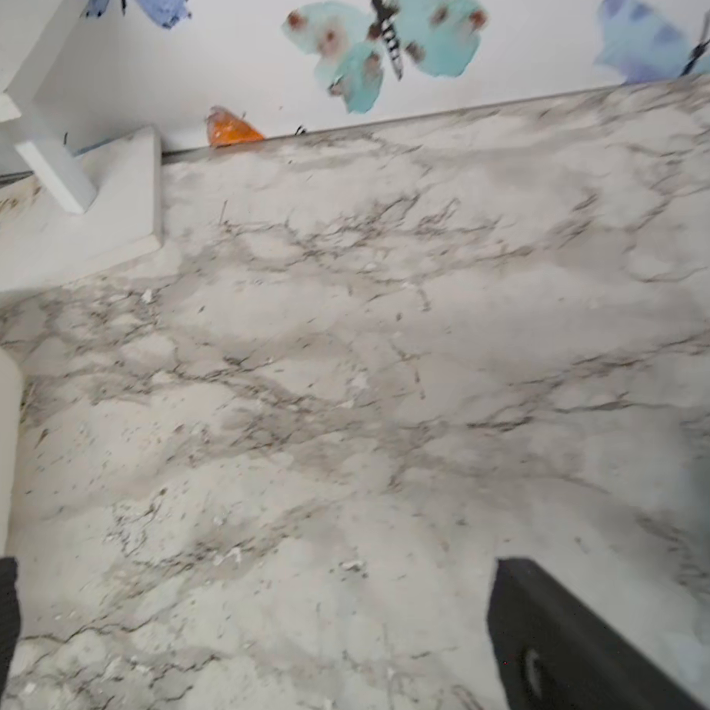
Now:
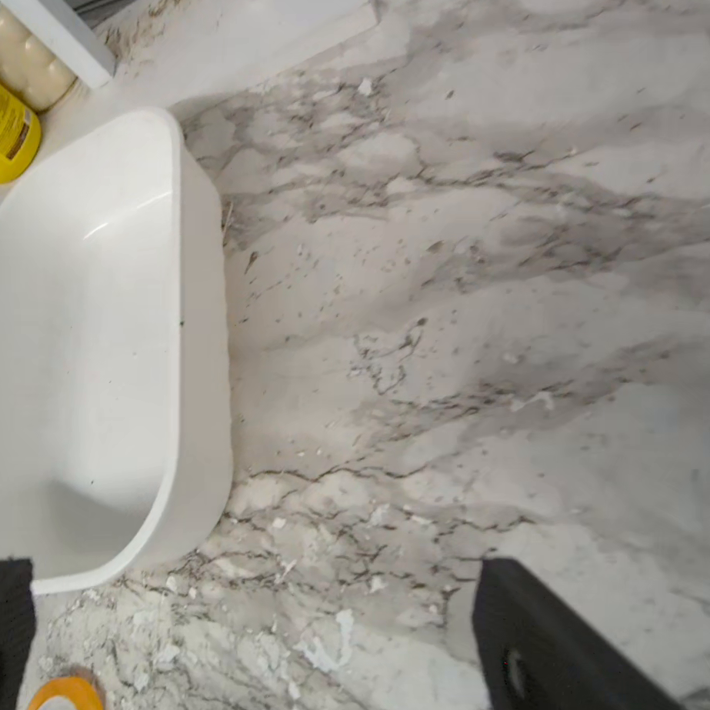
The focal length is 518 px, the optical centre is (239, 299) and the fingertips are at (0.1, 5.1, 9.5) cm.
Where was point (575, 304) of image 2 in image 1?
[261, 476]
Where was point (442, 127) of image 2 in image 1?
[194, 333]
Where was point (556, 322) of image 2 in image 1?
[248, 491]
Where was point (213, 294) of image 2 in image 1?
out of view
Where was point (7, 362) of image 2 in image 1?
out of view
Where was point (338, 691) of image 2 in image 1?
out of view
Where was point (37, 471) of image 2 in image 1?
out of view
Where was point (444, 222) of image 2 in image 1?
[186, 409]
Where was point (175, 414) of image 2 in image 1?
out of view
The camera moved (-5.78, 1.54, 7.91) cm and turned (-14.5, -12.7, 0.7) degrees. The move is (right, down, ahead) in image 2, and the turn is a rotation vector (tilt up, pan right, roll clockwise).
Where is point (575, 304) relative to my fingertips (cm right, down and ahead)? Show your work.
Match in image 1: (261, 476)
Lens distortion: small
Corrected for the turn = (261, 476) rotated by (14.5, 12.7, -0.7) degrees = (377, 341)
Disparity in x = 377 − 575 = -198 px
Pixels from centre = 377 − 239 = 138 px
Depth = (focal length × move right − pixels from centre × move ahead) / disparity = (518 × (-5.78) − 138 × 7.91) / (-198) = (-2994.04 − 1091.58) / (-198) = -4085.62 / (-198) = 20.6 cm
Right of the camera = (x − centre x) × depth / focal length = (575 − 239) × 20.6 / 518 = 13.4 cm
Down from the camera = (y − centre y) × depth / focal length = (304 − 299) × 20.6 / 518 = 0.2 cm
Offset = (right, down, depth) − fingertips = (13.4, 0.2, 20.6) − (0.1, 5.1, 9.5) = (13.3, -4.9, 11.1) cm
If I closed now, would that point be between the fingertips? no
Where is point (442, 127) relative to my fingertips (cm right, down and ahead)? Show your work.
Match in image 1: (194, 333)
Lens distortion: small
Corrected for the turn = (194, 333) rotated by (14.5, 12.7, -0.7) degrees = (310, 200)
Disparity in x = 310 − 442 = -132 px
Pixels from centre = 310 − 239 = 71 px
Depth = (focal length × move right − pixels from centre × move ahead) / disparity = (518 × (-5.78) − 71 × 7.91) / (-132) = (-2994.04 − 561.61) / (-132) = -3555.65 / (-132) = 26.9 cm
Right of the camera ≈ 10.6 cm
Down from the camera ≈ -8.4 cm
Offset = (right, down, depth) − fingertips = (10.6, -8.4, 26.9) − (0.1, 5.1, 9.5) = (10.5, -13.5, 17.4) cm
If I closed now, would that point be between the fingertips? no
